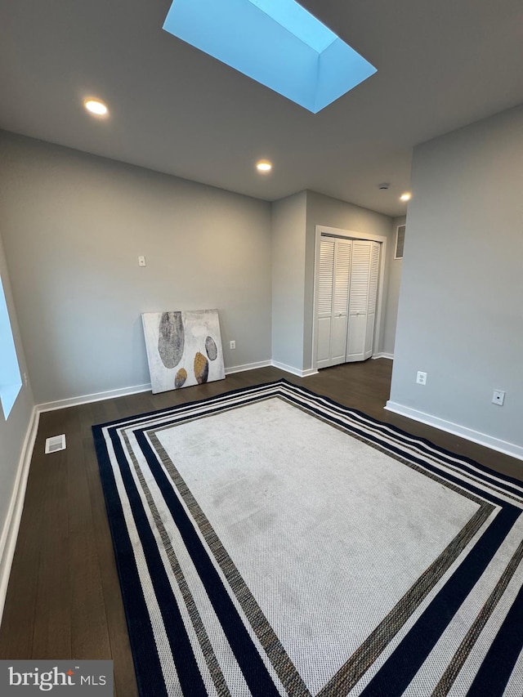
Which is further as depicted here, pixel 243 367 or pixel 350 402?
pixel 243 367

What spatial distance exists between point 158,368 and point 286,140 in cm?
268

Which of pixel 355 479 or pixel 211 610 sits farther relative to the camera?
pixel 355 479

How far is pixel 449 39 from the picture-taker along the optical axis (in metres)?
1.43

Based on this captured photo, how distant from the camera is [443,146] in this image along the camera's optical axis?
7.52ft

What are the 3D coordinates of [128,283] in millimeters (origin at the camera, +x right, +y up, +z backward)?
(-1494, 726, -3137)

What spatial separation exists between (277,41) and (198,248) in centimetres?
211

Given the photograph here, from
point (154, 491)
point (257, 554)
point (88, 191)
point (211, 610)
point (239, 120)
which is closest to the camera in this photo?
point (211, 610)

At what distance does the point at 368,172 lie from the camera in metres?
2.98

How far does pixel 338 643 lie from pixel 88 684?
86 cm

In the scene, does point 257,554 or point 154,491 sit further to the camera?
point 154,491

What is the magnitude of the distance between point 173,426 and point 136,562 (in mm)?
1300

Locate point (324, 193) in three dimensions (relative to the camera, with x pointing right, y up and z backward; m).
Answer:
(0.84, 2.06, -3.70)

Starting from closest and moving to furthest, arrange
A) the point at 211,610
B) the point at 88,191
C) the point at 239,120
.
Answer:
1. the point at 211,610
2. the point at 239,120
3. the point at 88,191

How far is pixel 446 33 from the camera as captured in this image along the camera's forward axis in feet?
4.58

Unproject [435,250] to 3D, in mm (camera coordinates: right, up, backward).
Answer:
(1514, 851, -2420)

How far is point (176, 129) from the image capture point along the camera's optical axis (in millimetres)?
2258

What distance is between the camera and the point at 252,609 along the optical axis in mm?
1130

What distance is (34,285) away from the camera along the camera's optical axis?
104 inches

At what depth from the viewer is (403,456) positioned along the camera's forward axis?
212 cm

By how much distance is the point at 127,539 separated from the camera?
1447mm

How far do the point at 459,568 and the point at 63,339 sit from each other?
3527 millimetres

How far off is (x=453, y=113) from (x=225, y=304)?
9.48ft
